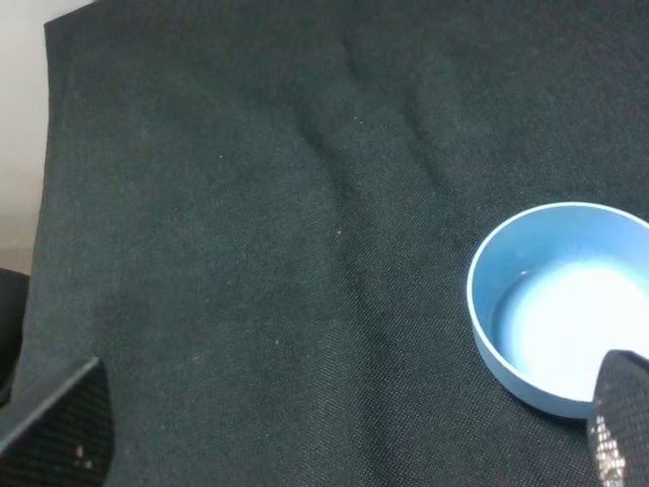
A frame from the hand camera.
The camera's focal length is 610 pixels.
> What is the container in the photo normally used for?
It is normally used for holding food or other small items.
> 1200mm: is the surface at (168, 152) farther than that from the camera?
no
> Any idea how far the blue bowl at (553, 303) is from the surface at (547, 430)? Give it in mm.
75
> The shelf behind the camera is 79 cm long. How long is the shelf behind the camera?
The shelf behind the camera is 79 cm long.
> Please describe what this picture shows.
A light blue bowl sits on the right side of a dark, slightly wrinkled cloth, with parts of dark gripper fingers at the lower corners.
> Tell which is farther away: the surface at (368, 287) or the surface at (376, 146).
surface at (376, 146)
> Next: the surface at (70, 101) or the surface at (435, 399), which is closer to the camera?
surface at (435, 399)
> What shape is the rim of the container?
The rim is round.
